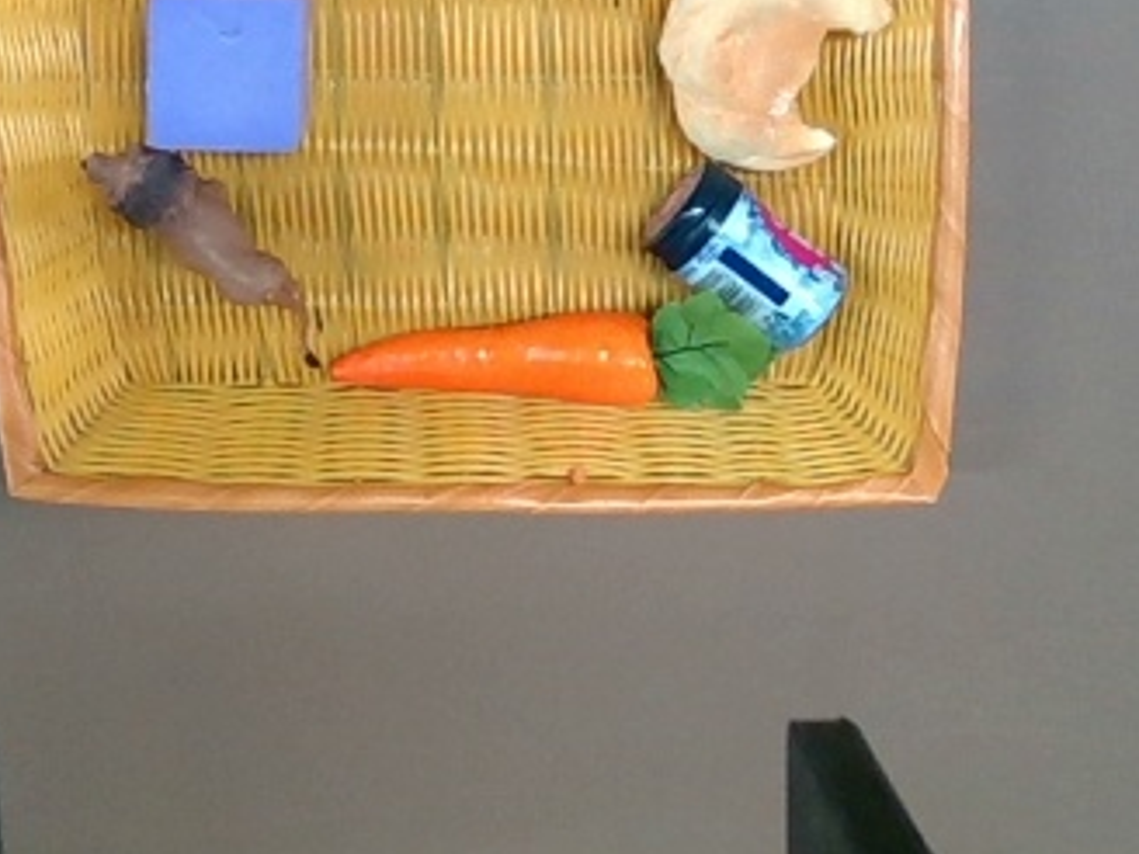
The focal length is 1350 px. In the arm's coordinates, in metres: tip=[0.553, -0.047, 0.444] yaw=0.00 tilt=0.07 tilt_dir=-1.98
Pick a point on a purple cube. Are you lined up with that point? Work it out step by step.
Purple cube: at (227, 71)
Where the gripper would land: (478, 218)
Error right in the picture ≈ -0.096 m
Error up in the picture ≈ 0.068 m
Picture right, in the arm's axes = (cos(yaw), sin(yaw)) = (cos(0.00), sin(0.00)) = (1.000, 0.000)
Picture up, in the arm's axes = (-sin(yaw), cos(yaw)) = (0.000, 1.000)
Move = error right × picture right + error up × picture up = -0.096 × (1.000, 0.000) + 0.068 × (0.000, 1.000) = (-0.096, 0.068) m
New position = tip + move = (0.553, -0.047) + (-0.096, 0.068) = (0.457, 0.021) m
Length of the move = √((-0.096)² + 0.068²) = 0.118 m
Lined up (within 0.02 m)? 0.118 ≥ 0.02, so no
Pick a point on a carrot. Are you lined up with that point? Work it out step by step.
Carrot: at (498, 355)
Where the gripper would land: (478, 218)
Error right in the picture ≈ 0.008 m
Error up in the picture ≈ -0.056 m
Picture right, in the arm's axes = (cos(yaw), sin(yaw)) = (cos(0.00), sin(0.00)) = (1.000, 0.000)
Picture up, in the arm's axes = (-sin(yaw), cos(yaw)) = (0.000, 1.000)
Move = error right × picture right + error up × picture up = 0.008 × (1.000, 0.000) + (-0.056) × (0.000, 1.000) = (0.008, -0.056) m
New position = tip + move = (0.553, -0.047) + (0.008, -0.056) = (0.561, -0.103) m
Length of the move = √(0.008² + (-0.056)²) = 0.057 m
Lined up (within 0.02 m)? 0.057 ≥ 0.02, so no
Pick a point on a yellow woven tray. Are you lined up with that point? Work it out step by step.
Yellow woven tray: at (12, 459)
Where the gripper would land: (478, 218)
Error right in the picture ≈ -0.190 m
Error up in the picture ≈ -0.087 m
Picture right, in the arm's axes = (cos(yaw), sin(yaw)) = (cos(0.00), sin(0.00)) = (1.000, 0.000)
Picture up, in the arm's axes = (-sin(yaw), cos(yaw)) = (0.000, 1.000)
Move = error right × picture right + error up × picture up = -0.190 × (1.000, 0.000) + (-0.087) × (0.000, 1.000) = (-0.190, -0.087) m
New position = tip + move = (0.553, -0.047) + (-0.190, -0.087) = (0.363, -0.134) m
Length of the move = √((-0.190)² + (-0.087)²) = 0.209 m
Lined up (within 0.02 m)? 0.209 ≥ 0.02, so no
